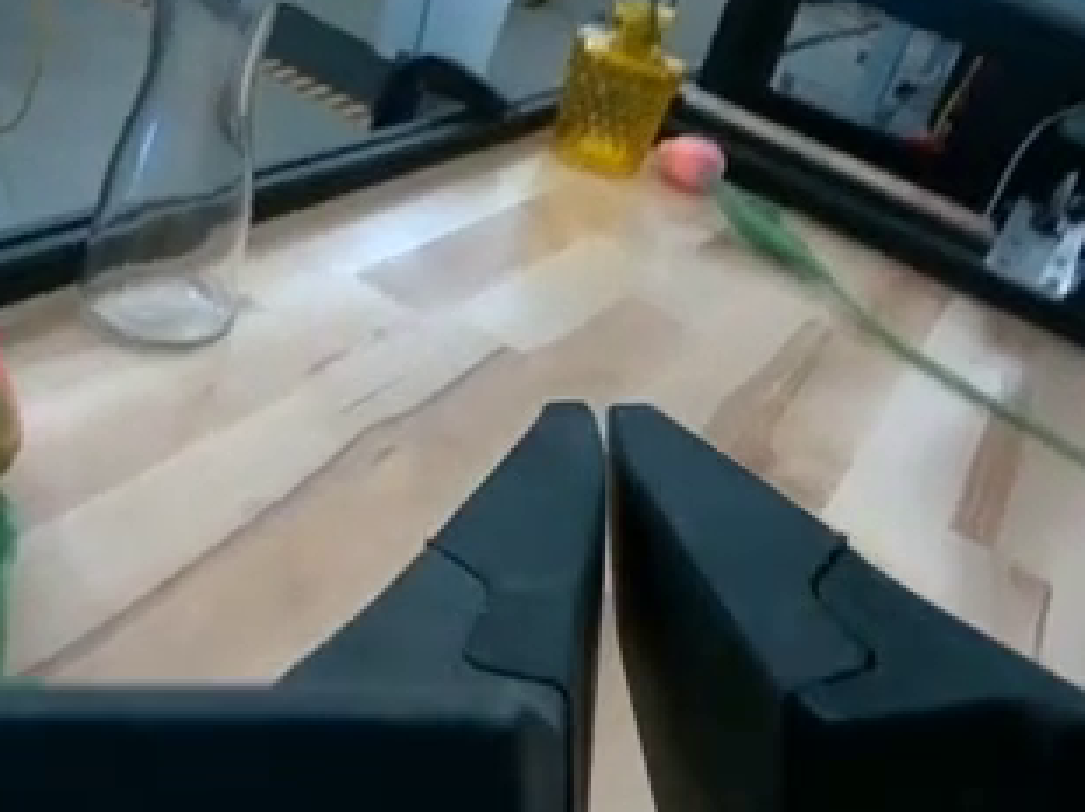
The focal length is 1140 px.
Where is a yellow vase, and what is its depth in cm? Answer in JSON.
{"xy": [621, 78], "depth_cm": 68.6}
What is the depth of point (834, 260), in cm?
68.4
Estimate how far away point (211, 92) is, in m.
0.381
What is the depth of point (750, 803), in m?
0.064
